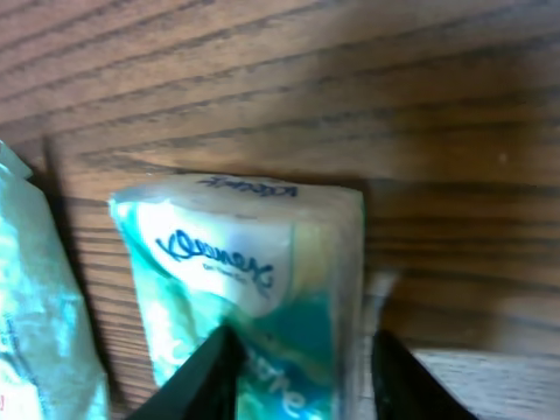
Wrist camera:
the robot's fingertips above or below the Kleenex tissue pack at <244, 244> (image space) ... below
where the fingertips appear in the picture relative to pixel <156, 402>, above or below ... above
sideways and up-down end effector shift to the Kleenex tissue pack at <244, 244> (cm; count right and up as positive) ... (-1.4, 3.3)
